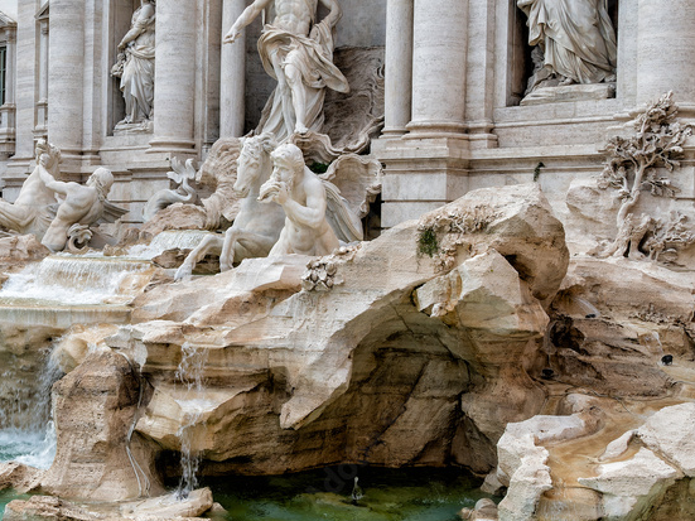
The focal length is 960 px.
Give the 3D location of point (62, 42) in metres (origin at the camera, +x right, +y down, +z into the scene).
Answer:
(-5.87, -4.49, 19.34)

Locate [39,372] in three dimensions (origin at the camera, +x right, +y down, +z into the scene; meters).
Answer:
(-3.21, 1.17, 9.90)

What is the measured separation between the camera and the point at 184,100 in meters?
17.2

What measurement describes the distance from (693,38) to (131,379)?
24.5 feet

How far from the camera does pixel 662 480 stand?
623 cm

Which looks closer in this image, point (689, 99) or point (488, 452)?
point (488, 452)

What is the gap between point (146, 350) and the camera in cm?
834

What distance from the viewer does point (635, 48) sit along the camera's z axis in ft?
39.1

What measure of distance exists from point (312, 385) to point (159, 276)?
3.61 meters

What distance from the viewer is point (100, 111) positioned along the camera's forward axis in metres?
19.5

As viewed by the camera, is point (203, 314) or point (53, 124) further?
point (53, 124)

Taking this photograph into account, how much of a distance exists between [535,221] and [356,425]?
2623 mm

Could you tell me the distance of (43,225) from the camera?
50.7 feet

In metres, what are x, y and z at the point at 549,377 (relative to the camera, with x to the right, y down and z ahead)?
(1.79, 1.04, 8.81)

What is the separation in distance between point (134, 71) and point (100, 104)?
4.36 ft

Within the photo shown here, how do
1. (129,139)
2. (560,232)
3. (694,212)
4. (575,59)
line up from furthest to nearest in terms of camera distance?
(129,139), (575,59), (694,212), (560,232)

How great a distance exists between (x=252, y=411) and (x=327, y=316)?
1.08 m

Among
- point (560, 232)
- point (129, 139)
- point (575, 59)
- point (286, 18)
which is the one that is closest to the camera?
point (560, 232)

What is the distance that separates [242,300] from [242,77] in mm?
8772

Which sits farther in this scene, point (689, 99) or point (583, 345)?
point (689, 99)

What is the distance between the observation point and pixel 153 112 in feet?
61.2

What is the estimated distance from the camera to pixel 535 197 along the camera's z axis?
7983mm

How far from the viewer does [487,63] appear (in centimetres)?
1326
